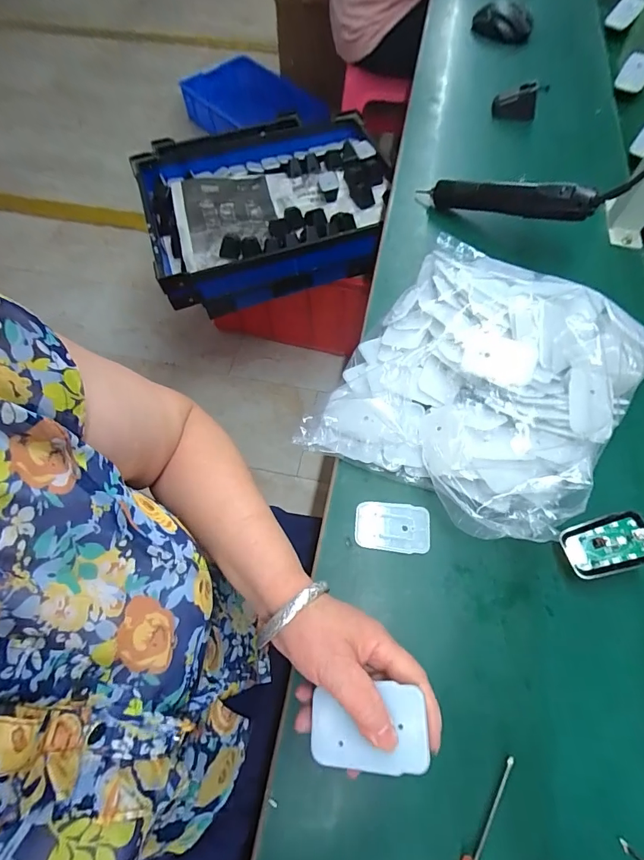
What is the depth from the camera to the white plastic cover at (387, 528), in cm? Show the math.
Opposite edges: (354, 524), (430, 531)
Physical size across the view ≈ 7.3 cm
Apparent size = sqrt((430 - 354)^2 + (531 - 524)^2) = 76 px
Focal length ≈ 410 px
Depth = focal length * physical size / apparent size = 410 * 7.3 / 76 = 39.4 cm
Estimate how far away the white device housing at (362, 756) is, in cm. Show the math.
Opposite edges: (310, 729), (428, 729)
Physical size across the view ≈ 7.2 cm
Apparent size = 428 - 310 = 118 px
Depth = focal length * physical size / apparent size = 410 * 7.2 / 118 = 25.0 cm
